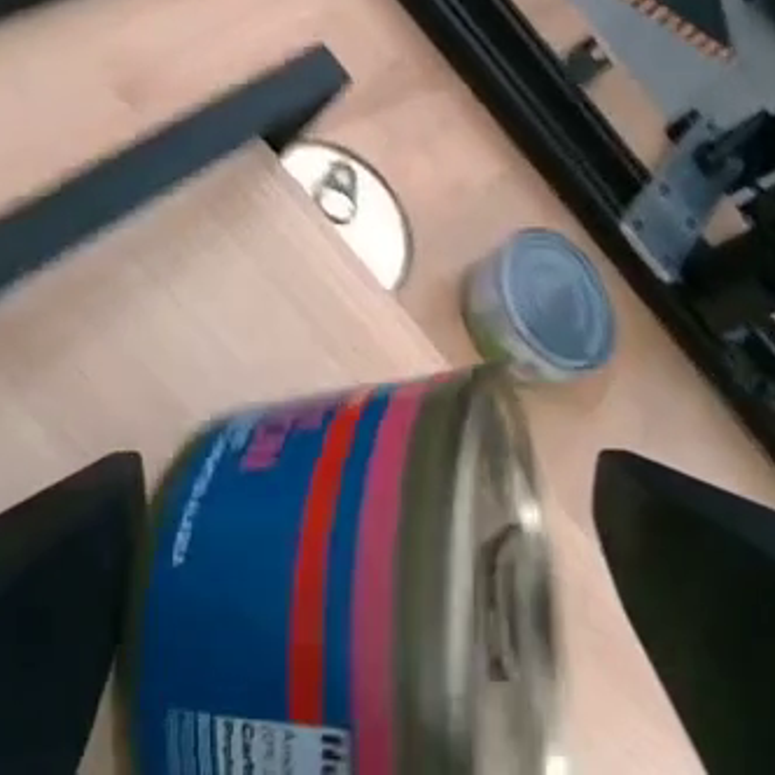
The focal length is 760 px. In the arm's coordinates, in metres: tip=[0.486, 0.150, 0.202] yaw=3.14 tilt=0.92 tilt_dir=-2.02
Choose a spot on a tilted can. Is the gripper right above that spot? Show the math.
Tilted can: at (341, 577)
Going straight down, the gripper lands at: (360, 494)
Offset right in the picture: about -0.014 m
Offset up in the picture: about -0.015 m
Picture right, in the arm's axes = (cos(yaw), sin(yaw)) = (cos(3.14), sin(3.14)) = (-1.000, 0.002)
Picture up, in the arm's axes = (-sin(yaw), cos(yaw)) = (-0.002, -1.000)
Move = offset right * picture right + offset up * picture up = -0.014 * (-1.000, 0.002) + (-0.015) * (-0.002, -1.000) = (0.014, 0.015) m
New position = tip + move = (0.486, 0.150) + (0.014, 0.015) = (0.500, 0.165) m
Length of the move = sqrt(0.014^2 + 0.015^2) = 0.021 m
Lined up (within 0.02 m)? 0.021 >= 0.02, so no
